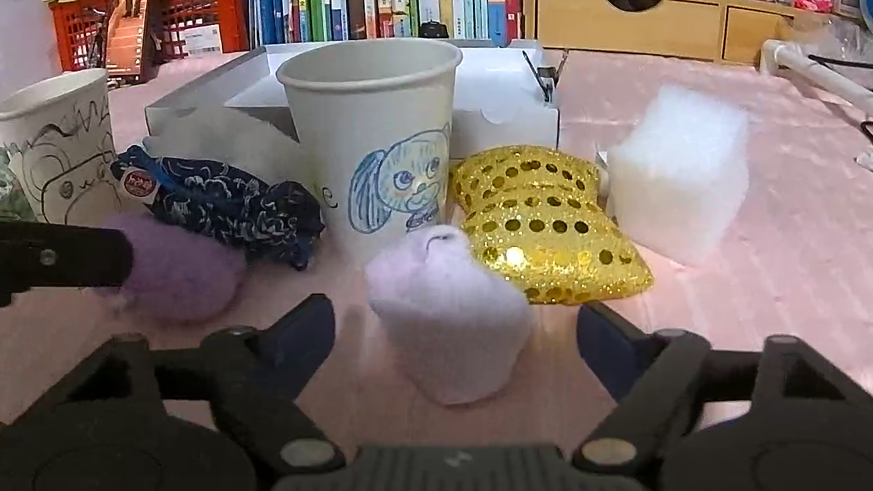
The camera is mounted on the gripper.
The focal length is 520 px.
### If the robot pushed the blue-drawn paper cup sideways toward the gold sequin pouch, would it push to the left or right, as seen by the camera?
Right

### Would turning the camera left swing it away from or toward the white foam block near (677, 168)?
Away from

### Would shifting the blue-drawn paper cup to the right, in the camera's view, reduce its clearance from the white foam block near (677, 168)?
Yes

